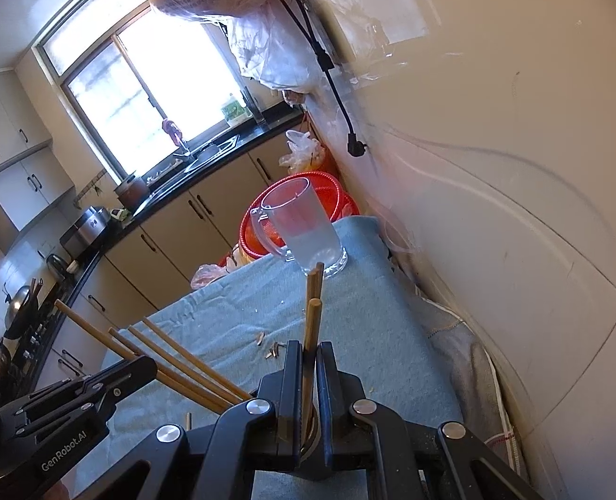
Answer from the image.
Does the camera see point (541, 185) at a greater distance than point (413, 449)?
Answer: yes
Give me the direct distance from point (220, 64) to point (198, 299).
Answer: Approximately 1.731 m.
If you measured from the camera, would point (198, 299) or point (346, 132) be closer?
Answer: The closer one is point (198, 299).
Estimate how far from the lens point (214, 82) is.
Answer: Its depth is about 1.650 m.
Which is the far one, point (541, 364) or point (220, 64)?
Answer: Point (220, 64).
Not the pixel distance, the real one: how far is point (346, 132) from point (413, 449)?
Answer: 0.740 m
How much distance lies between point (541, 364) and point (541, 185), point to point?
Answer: Around 0.208 m, point to point.
